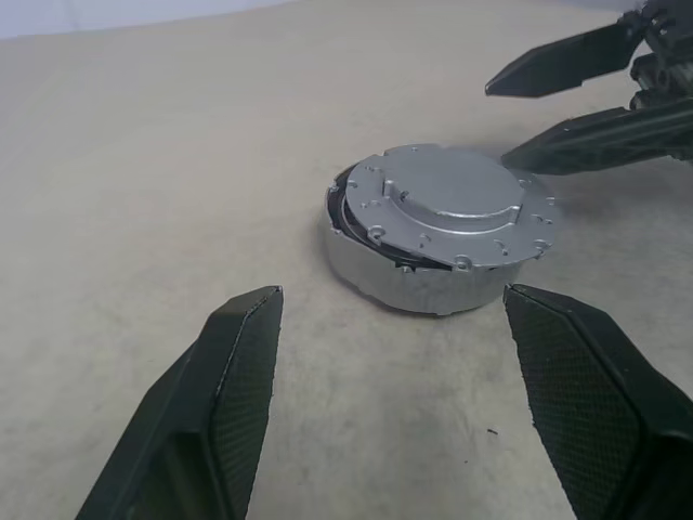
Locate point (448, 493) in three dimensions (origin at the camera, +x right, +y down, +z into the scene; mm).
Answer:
(27, 63, 114)

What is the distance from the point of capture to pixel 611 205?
8.64 inches

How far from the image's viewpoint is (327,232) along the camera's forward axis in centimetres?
16.9

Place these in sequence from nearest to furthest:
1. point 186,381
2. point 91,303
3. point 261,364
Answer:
point 186,381, point 261,364, point 91,303

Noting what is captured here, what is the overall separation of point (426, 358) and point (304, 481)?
2.26 inches

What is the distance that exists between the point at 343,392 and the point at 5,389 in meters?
0.110

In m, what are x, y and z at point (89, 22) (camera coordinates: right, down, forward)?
(-0.301, -0.281, 0.491)

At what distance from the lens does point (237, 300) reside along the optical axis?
0.306 feet

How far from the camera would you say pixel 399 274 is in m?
0.148

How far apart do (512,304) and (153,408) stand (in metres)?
0.078

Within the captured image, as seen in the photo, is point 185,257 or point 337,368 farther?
point 185,257

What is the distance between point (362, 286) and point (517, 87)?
0.139m

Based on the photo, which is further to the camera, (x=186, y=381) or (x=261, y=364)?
(x=261, y=364)

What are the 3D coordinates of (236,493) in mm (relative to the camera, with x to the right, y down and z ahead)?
(-18, 37, 68)

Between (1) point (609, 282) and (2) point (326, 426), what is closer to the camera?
(2) point (326, 426)

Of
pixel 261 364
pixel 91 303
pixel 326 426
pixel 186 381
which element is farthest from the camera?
pixel 91 303

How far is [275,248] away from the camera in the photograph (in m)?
0.192

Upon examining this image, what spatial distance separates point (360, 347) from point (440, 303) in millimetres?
33

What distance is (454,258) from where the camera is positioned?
0.145 metres

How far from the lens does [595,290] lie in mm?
175

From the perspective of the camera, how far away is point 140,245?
0.633 ft

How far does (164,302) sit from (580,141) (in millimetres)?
173

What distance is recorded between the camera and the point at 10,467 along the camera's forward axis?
11.8 centimetres
